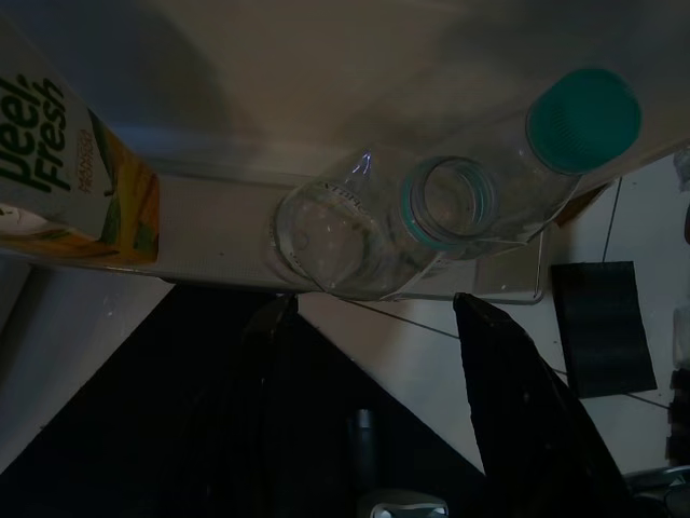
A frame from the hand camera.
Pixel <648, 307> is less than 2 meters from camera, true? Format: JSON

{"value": true}

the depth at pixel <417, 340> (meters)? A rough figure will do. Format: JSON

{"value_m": 0.66}

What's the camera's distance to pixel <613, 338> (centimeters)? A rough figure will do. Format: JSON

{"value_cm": 69}

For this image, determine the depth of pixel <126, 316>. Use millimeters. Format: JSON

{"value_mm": 608}

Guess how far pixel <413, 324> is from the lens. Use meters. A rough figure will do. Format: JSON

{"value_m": 0.66}

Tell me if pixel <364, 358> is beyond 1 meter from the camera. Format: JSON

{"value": false}

